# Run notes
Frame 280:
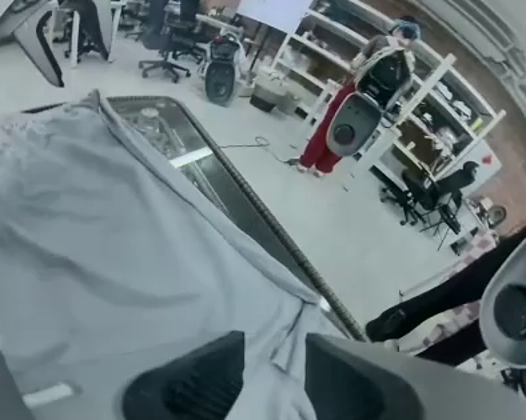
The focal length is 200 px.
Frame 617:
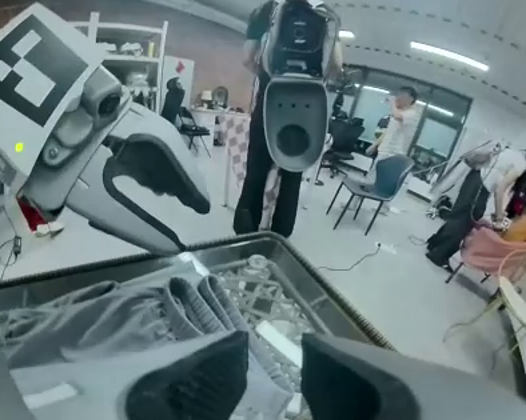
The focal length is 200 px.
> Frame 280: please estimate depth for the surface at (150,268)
0.176 m
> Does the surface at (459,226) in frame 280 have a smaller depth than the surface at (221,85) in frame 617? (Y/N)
Y
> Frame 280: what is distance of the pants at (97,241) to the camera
0.167 m
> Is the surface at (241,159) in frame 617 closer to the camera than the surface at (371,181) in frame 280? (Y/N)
Y
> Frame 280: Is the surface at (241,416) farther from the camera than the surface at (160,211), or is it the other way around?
the surface at (160,211)
